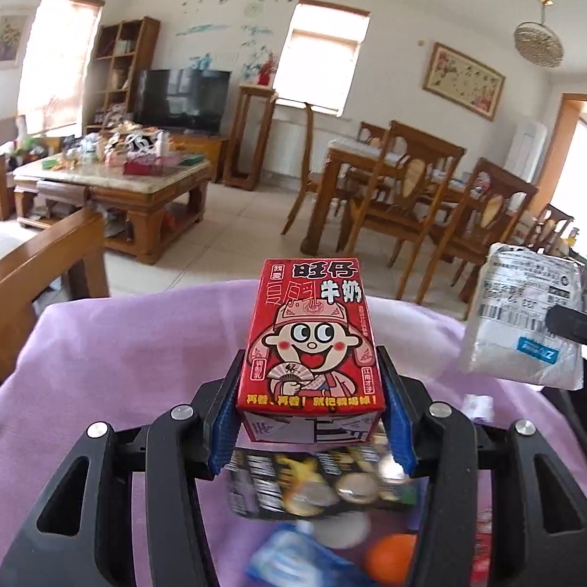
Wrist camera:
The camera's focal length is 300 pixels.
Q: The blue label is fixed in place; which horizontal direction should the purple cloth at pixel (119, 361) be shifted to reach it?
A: right
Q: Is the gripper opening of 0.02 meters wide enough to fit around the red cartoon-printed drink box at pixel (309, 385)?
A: no
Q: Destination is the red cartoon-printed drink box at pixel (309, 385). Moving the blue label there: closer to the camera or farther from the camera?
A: closer
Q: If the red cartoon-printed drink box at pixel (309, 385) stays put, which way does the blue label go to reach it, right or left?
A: left
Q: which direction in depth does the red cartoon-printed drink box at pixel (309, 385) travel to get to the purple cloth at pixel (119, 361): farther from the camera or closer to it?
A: farther
